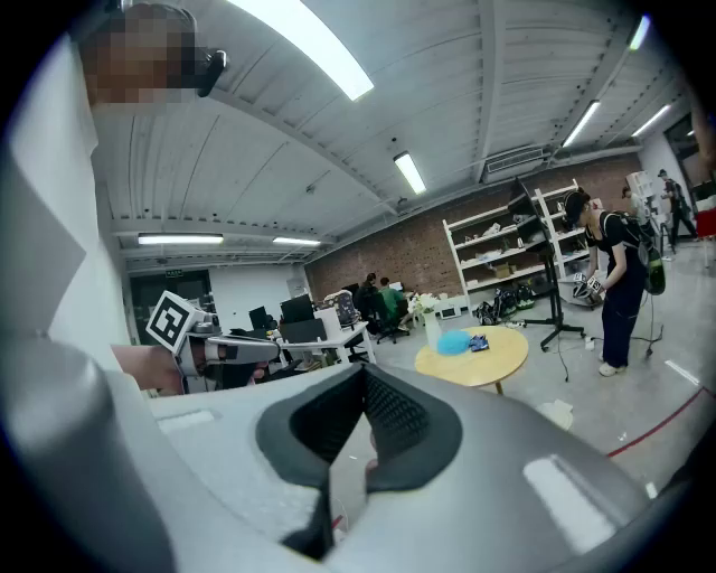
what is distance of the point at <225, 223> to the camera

Roughly 229 cm from the viewpoint.

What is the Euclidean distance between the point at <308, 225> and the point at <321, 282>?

The distance is about 227 cm.

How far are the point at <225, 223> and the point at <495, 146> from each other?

My estimate is 481 cm.

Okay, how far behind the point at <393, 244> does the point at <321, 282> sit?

Just about 126 cm.

